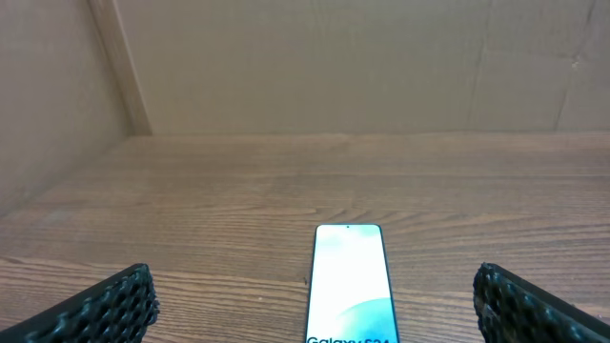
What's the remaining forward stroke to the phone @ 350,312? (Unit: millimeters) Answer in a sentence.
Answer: In the gripper's forward direction, the gap from the tips to the phone @ 350,312 measures 113 millimeters.
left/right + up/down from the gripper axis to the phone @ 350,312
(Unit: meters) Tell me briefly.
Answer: You'd move 0.038 meters right and 0.151 meters down.
